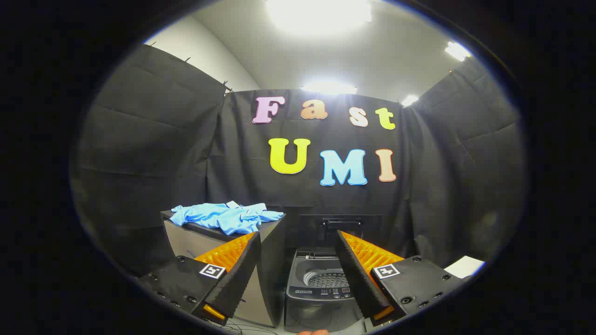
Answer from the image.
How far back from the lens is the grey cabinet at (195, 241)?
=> The distance between the lens and the grey cabinet at (195, 241) is 28.1 cm.
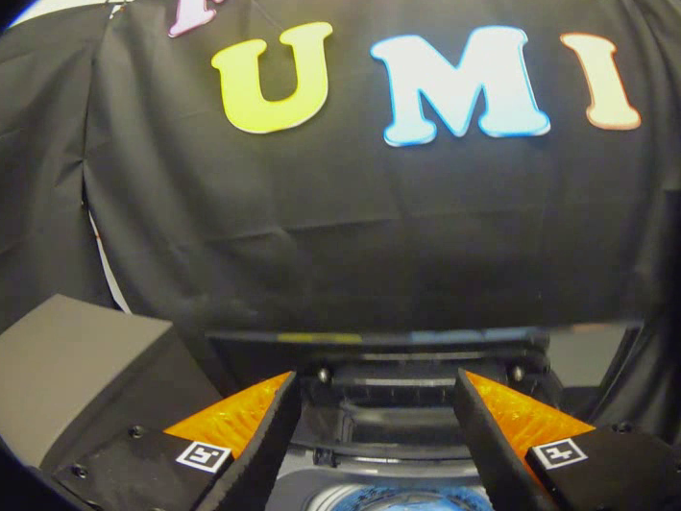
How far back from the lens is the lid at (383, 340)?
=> The distance between the lens and the lid at (383, 340) is 21.2 cm.
